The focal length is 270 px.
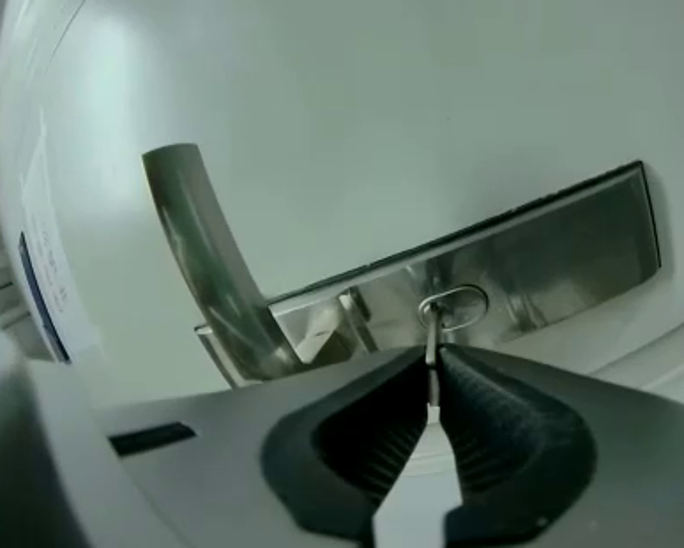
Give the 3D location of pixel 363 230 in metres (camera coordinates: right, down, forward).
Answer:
(0.011, -0.024, 0.151)

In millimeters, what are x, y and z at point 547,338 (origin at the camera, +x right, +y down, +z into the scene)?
(123, 47, 136)

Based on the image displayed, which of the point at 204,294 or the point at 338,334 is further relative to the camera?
the point at 338,334

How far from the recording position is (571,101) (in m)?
0.083

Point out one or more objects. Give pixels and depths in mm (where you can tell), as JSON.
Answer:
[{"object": "thin metal key", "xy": [430, 342]}, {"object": "steel lock plate", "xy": [571, 246], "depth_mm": 108}, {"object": "curved lever handle", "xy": [197, 246], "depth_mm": 116}]

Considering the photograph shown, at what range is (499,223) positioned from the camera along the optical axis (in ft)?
0.398

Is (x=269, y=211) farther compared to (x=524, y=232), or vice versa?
(x=269, y=211)

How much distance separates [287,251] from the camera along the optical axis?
0.174m

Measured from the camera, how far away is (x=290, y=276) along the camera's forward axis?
179mm

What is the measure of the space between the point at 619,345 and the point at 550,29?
8.26 inches

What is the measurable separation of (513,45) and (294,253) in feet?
0.573

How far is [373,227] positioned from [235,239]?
0.096m

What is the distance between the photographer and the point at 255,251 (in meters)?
0.182

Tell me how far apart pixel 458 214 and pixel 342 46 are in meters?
0.114

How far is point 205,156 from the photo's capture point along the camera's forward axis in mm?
172

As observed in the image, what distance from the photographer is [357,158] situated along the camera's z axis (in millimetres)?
137

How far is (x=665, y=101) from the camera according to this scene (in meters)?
0.056
